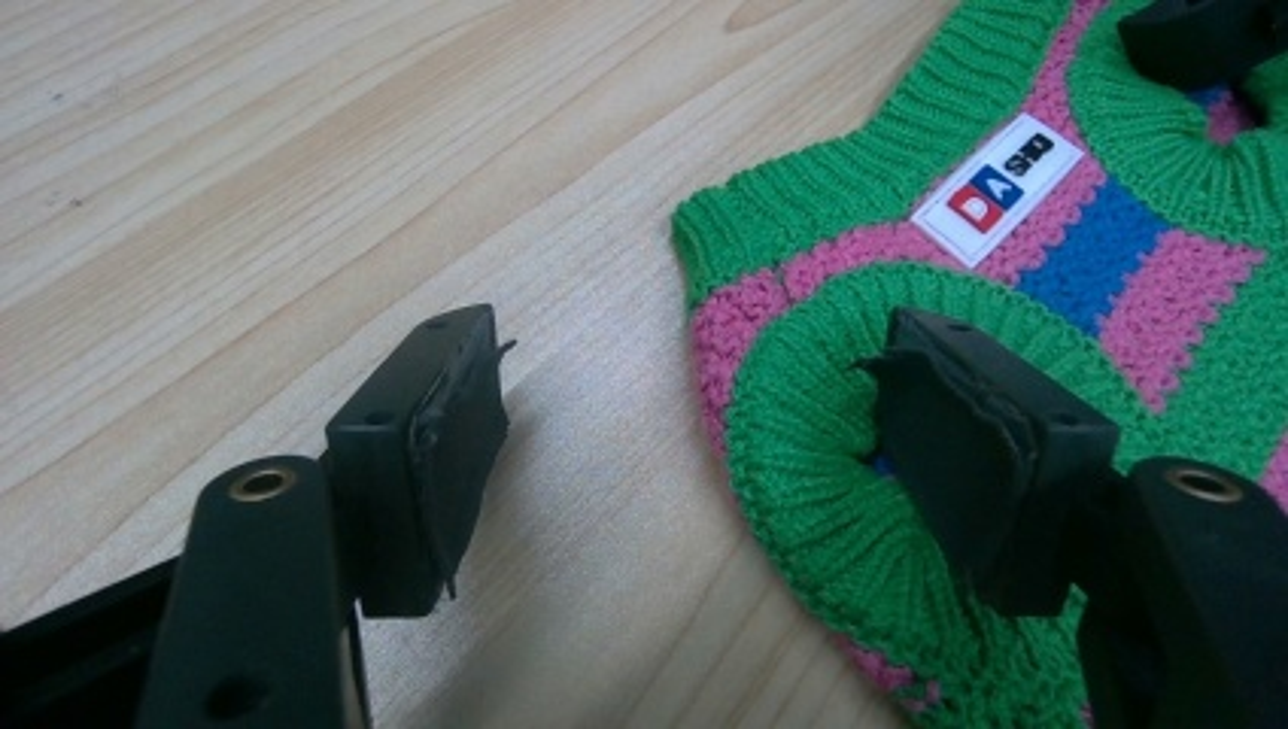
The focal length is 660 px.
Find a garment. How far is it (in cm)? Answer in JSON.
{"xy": [1128, 290], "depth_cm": 11.4}
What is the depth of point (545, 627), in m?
0.09
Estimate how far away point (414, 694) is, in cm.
8.8
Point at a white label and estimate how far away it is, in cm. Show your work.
Position in the image: (1000, 186)
Opposite edges: (969, 157), (1024, 213)
Size in the image = sqrt((1024 - 969)^2 + (213 - 157)^2) = 78 px
Physical size ≈ 1.4 cm
Depth = focal length * physical size / size in the image = 660 * 1.4 / 78 = 11.8 cm
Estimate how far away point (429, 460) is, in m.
0.07
